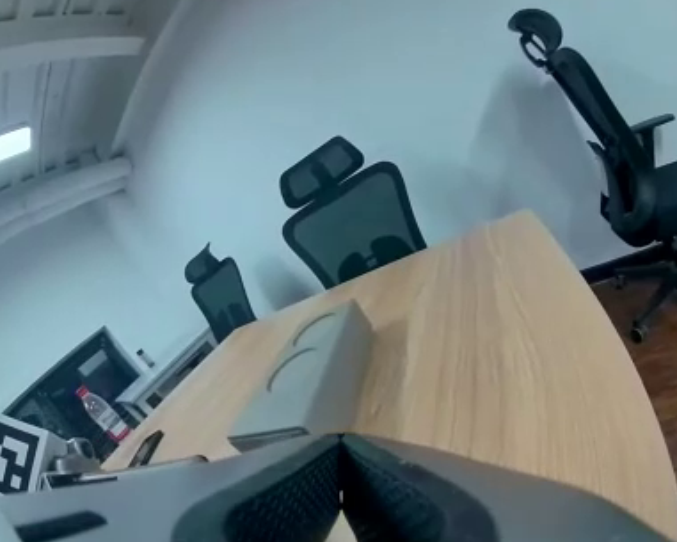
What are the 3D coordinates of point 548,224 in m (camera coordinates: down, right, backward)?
(-0.251, 1.013, -1.118)

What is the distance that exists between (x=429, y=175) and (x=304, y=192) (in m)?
0.64

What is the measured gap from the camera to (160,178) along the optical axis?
2003 mm

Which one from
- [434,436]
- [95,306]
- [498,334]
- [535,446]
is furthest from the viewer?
[95,306]

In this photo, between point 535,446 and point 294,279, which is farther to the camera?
point 294,279

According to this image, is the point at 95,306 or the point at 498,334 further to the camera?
the point at 95,306

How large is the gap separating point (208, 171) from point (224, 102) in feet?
1.64

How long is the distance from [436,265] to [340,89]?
1208mm

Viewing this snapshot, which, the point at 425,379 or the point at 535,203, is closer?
the point at 425,379

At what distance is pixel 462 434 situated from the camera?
0.18m

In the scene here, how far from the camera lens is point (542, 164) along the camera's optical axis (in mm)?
1032

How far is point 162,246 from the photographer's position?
2352 mm

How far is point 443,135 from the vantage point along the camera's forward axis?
118.5 cm

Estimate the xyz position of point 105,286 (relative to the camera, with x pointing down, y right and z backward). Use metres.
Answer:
(0.095, -2.339, -2.221)

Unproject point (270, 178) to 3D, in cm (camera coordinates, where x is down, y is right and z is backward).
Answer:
(-59.1, -42.5, -166.5)

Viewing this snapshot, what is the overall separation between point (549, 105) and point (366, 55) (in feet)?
2.84

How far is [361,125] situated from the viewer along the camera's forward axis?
4.344 ft

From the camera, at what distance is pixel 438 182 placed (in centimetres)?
128.5

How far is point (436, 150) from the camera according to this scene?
4.023 feet

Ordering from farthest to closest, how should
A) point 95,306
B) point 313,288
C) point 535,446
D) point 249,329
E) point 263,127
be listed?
point 95,306 > point 313,288 > point 263,127 > point 249,329 > point 535,446

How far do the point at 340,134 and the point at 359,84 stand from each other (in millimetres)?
273

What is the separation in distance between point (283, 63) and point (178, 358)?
6.550 feet

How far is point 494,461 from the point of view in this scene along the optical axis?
14.6cm
